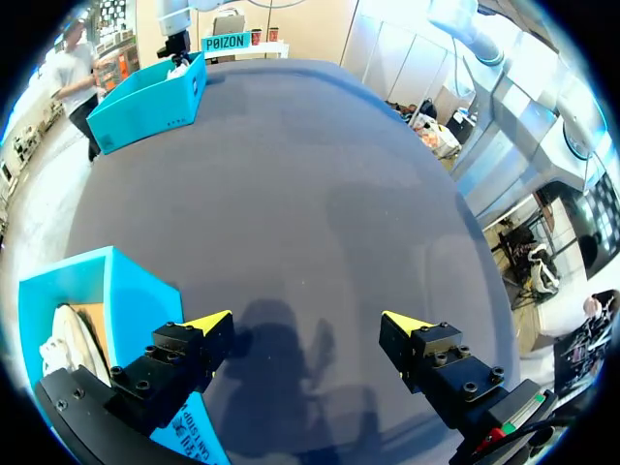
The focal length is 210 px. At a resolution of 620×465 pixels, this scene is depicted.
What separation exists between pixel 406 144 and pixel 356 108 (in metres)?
0.19

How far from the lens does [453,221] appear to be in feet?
1.23

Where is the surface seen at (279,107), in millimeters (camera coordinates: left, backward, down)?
(77, -467, -349)

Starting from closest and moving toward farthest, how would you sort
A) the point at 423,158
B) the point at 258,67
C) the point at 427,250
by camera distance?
the point at 427,250
the point at 423,158
the point at 258,67

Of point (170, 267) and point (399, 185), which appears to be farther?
point (399, 185)

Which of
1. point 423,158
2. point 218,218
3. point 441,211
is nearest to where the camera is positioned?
point 218,218

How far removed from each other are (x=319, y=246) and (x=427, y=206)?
260 millimetres

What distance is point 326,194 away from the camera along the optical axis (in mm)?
343

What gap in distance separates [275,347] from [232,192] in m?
0.24

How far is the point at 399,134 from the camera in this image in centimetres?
49.9

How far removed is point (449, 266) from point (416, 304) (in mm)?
119

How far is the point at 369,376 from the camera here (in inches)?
8.56

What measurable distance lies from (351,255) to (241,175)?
22.7 cm

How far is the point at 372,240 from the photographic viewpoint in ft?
1.03

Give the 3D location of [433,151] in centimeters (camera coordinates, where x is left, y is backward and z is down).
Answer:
(-142.3, -186.7, -97.4)

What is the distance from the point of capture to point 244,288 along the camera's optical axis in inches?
9.85

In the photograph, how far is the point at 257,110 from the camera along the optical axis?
1.463 ft

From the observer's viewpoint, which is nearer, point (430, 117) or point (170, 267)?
point (170, 267)

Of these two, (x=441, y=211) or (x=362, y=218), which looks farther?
(x=441, y=211)

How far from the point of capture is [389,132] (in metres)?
0.49

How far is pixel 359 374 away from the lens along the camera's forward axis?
218 millimetres

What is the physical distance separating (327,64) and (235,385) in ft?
4.11

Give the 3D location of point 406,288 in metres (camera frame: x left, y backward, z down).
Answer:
(-0.152, -0.285, 0.079)
